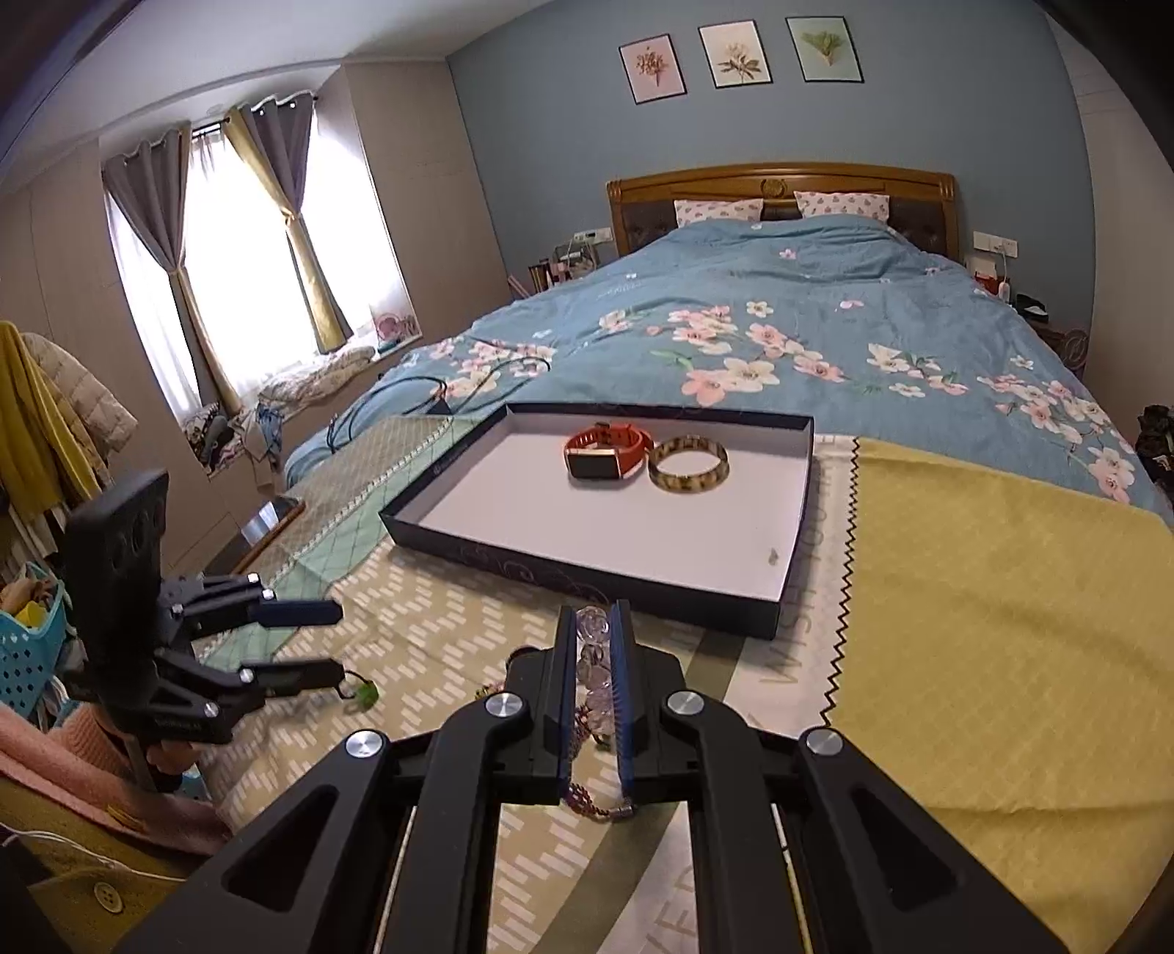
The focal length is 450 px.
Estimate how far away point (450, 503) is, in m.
0.38
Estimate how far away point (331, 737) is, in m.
0.21
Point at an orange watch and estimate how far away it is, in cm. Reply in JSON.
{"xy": [605, 452], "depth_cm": 34.1}
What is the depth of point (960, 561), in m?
0.21
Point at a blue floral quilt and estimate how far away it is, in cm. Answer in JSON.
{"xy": [829, 319], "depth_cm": 81.7}
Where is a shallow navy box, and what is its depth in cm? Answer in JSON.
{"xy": [499, 505], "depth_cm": 36.1}
